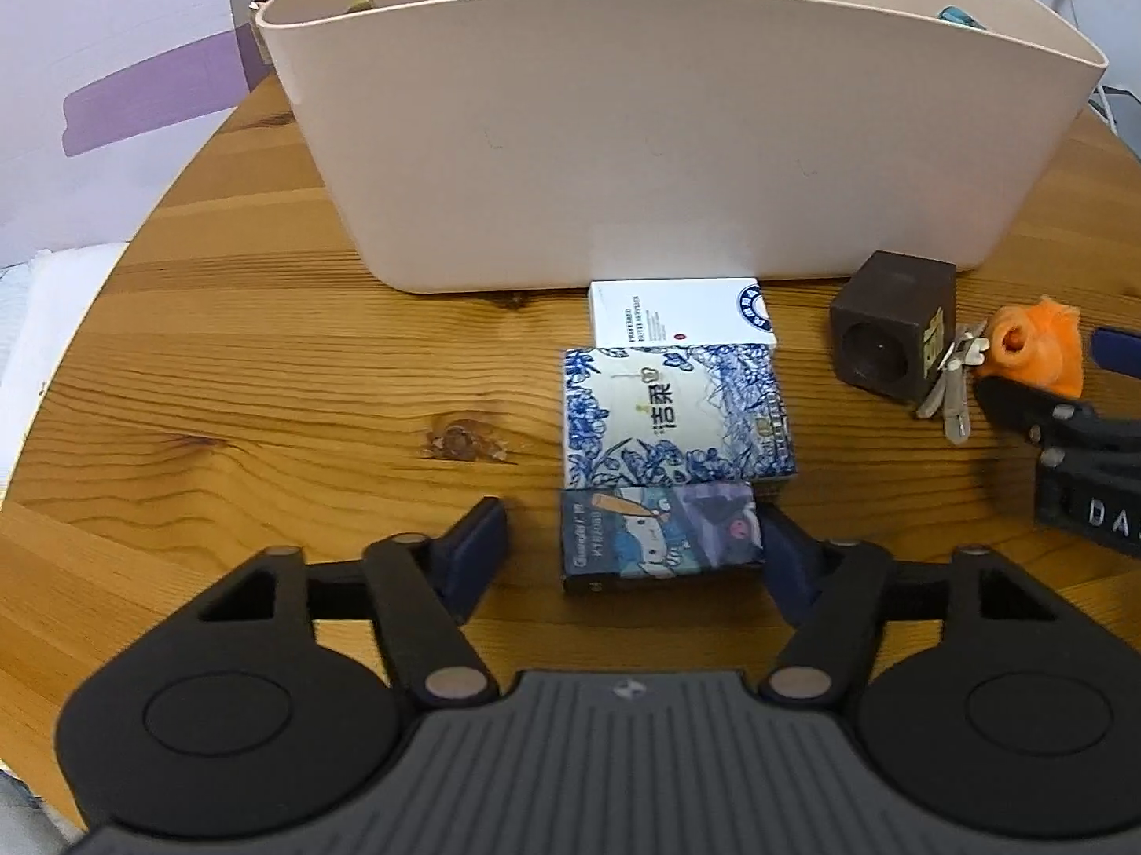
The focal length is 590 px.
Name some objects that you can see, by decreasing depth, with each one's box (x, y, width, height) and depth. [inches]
1. white small box: [589, 278, 187, 70], 7.6 in
2. orange toy: [975, 296, 108, 104], 6.9 in
3. dark brown box: [830, 250, 126, 154], 6.6 in
4. blue floral tissue pack: [563, 344, 232, 145], 6.4 in

